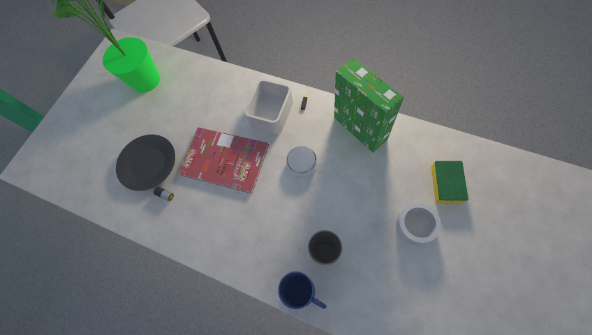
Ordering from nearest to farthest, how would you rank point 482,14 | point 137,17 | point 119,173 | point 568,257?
point 568,257, point 119,173, point 137,17, point 482,14

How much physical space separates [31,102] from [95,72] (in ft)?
5.07

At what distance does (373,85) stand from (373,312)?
1.780ft

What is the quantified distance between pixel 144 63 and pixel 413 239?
916 mm

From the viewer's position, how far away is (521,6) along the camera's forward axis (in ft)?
7.07

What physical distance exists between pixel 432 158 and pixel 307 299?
51.5 cm

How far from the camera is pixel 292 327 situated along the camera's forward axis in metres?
1.56

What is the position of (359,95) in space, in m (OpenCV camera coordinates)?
(0.152, -0.172, 0.773)

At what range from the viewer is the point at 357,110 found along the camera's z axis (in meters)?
0.84

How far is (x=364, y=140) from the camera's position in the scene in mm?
926

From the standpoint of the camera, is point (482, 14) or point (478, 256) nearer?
point (478, 256)

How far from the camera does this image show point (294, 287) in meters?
0.82

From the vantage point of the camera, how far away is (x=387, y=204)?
87.9 centimetres

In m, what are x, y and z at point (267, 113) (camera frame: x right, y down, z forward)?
(-0.088, -0.169, 1.016)

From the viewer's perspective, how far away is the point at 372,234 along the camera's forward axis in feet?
2.80

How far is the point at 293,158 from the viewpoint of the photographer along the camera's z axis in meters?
0.92

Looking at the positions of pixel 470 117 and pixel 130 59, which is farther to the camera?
pixel 470 117
